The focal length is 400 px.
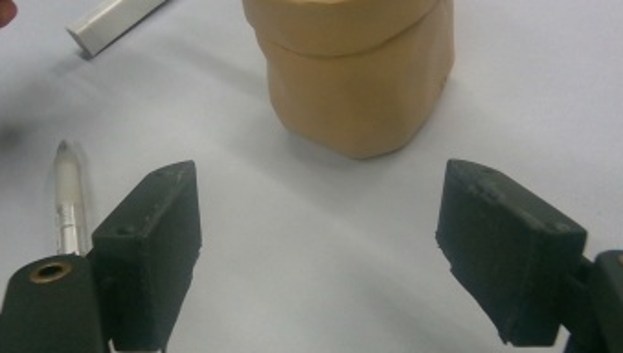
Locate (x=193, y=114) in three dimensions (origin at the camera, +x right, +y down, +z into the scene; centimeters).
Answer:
(-6.5, -3.4, 21.8)

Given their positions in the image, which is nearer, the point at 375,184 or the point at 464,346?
the point at 464,346

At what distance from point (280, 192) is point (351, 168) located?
0.033m

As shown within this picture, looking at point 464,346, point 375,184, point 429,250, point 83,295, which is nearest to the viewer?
point 83,295

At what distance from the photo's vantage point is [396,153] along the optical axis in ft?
0.578

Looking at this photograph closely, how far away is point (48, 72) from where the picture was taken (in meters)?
0.276

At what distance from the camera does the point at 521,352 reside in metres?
0.121

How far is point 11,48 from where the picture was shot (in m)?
0.309

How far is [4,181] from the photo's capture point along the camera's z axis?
21.4cm

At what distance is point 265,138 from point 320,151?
3.0 centimetres

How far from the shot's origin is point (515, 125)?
174 millimetres

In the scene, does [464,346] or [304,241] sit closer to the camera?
[464,346]

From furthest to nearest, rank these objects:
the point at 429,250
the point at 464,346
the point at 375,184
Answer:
the point at 375,184
the point at 429,250
the point at 464,346

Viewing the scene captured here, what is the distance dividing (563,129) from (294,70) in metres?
0.113

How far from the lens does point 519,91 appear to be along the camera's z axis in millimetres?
186

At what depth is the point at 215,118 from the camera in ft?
0.697

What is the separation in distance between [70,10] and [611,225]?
0.395 m

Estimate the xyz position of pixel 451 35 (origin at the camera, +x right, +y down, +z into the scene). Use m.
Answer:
(0.057, -0.058, 0.169)

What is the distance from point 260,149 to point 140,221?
124mm

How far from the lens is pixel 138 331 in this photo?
0.228 feet

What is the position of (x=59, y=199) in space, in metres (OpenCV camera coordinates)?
(-0.124, 0.011, 0.190)

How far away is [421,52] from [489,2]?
11.8 centimetres

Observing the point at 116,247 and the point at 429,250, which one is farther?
the point at 429,250
